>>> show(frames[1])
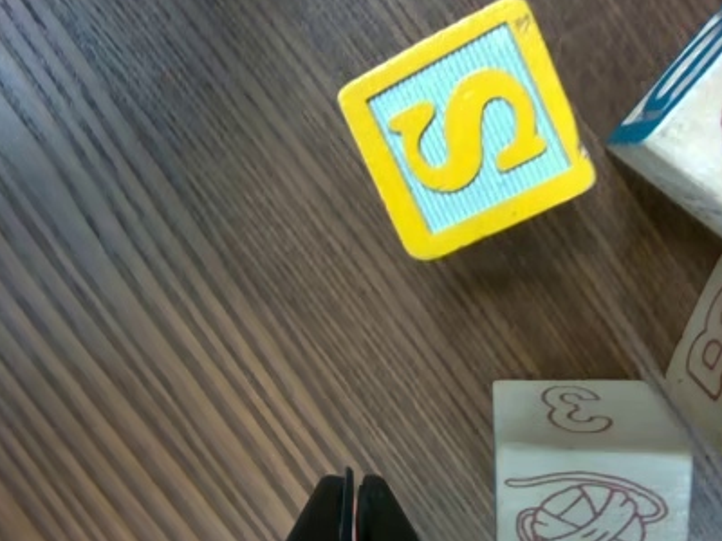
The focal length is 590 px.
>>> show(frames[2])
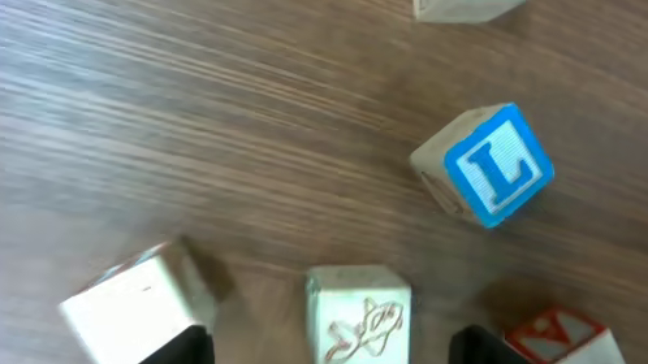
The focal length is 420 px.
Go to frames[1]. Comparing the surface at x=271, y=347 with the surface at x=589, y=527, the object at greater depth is the surface at x=271, y=347.
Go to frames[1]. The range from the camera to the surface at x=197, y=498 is 0.146 meters.
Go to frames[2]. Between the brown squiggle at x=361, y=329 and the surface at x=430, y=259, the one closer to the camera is the brown squiggle at x=361, y=329.
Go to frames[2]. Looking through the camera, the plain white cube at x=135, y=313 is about 0.123 meters away.
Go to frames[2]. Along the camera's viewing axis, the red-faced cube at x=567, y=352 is 0.142 meters out.
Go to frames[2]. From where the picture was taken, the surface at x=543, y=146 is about 0.169 meters away.
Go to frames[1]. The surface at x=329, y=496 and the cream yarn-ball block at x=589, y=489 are 0.044 meters apart.
